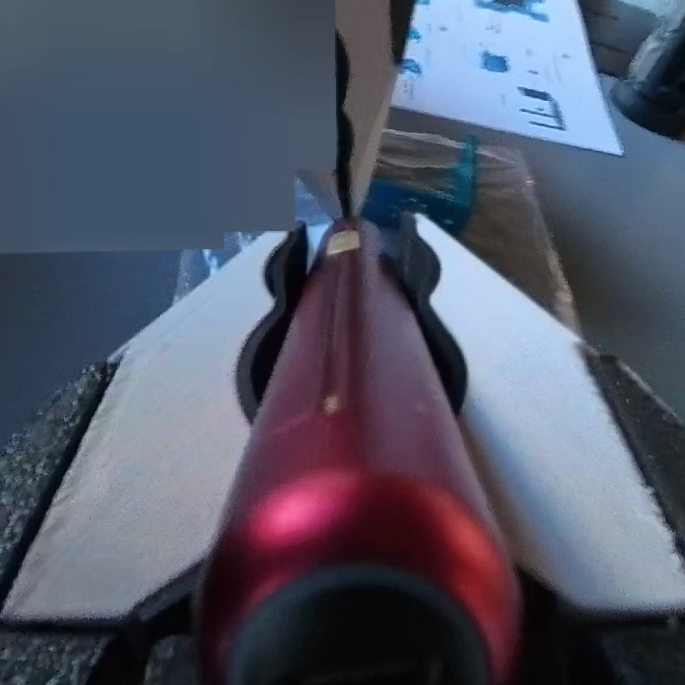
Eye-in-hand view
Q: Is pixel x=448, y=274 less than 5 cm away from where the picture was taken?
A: No.
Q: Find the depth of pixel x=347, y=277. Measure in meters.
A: Estimated at 0.105 m.
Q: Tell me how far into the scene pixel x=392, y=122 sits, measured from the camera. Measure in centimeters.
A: About 36.1 cm from the camera.
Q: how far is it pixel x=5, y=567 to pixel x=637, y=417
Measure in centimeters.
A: Just about 7.3 cm.
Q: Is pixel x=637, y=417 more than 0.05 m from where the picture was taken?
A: Yes.
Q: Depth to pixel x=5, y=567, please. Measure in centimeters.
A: 7.0 cm.
